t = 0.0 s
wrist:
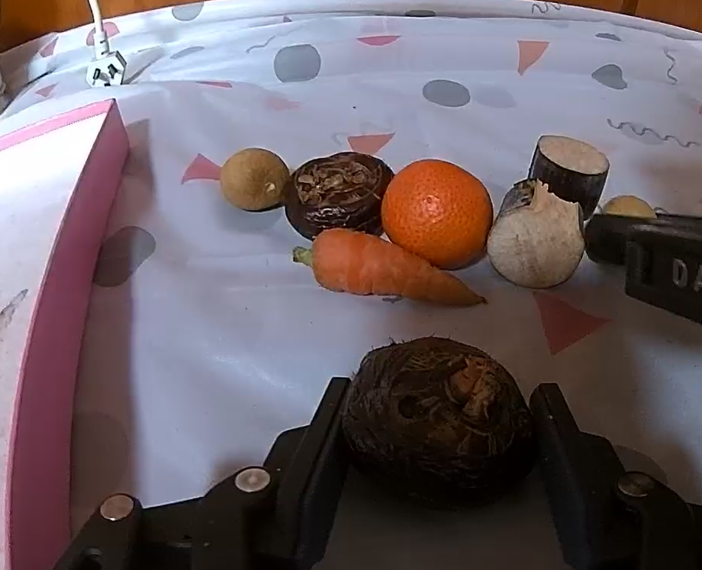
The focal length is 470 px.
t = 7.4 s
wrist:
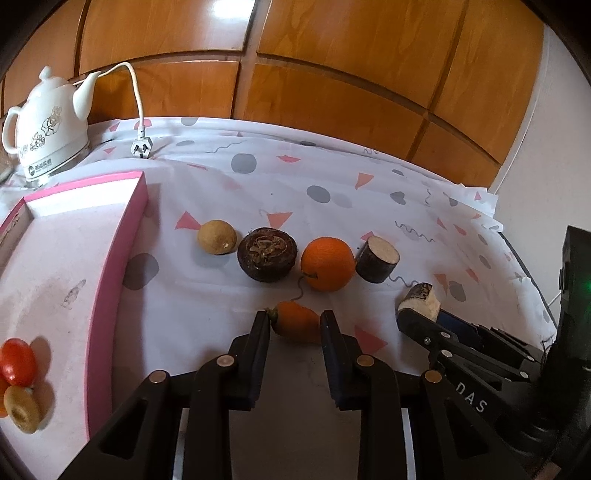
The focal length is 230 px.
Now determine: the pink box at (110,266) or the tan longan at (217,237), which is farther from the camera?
Out of the pink box at (110,266) and the tan longan at (217,237), the one further from the camera is the tan longan.
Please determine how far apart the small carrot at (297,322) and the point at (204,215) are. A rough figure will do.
Straight-line distance, the small carrot at (297,322) to the point at (204,215): 13 centimeters.
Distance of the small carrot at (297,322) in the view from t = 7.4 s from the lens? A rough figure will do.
From the lens, the small carrot at (297,322) in the view from t = 7.4 s is about 12 centimeters away.
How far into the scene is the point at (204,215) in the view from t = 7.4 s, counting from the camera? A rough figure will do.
The distance between the lens and the point at (204,215) in the view from t = 7.4 s is 19 centimeters.
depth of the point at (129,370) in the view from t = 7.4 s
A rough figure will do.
The camera depth at the point at (129,370) in the view from t = 7.4 s is 9 centimeters.
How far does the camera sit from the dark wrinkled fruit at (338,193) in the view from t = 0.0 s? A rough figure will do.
The camera's distance to the dark wrinkled fruit at (338,193) in the view from t = 0.0 s comes out to 17 centimeters.
